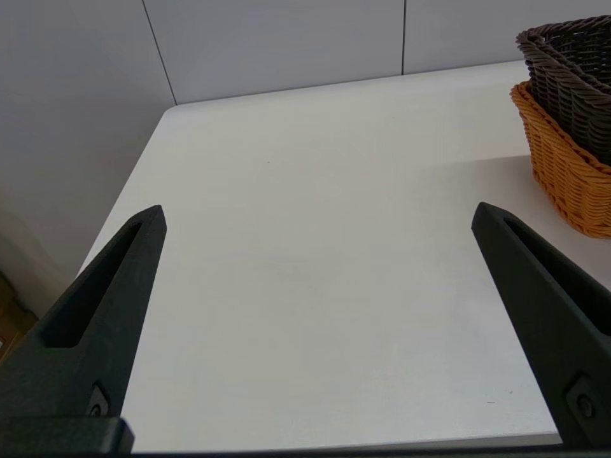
**Question:** The spot at (x=356, y=291) or the spot at (x=560, y=269): which one is nearer the camera?
**Answer:** The spot at (x=560, y=269).

**Question:** The spot at (x=205, y=278) or the spot at (x=555, y=336): which one is nearer the camera?
**Answer:** The spot at (x=555, y=336).

**Question:** The spot at (x=74, y=135) or the spot at (x=111, y=381): which one is nearer the camera?
**Answer:** The spot at (x=111, y=381).

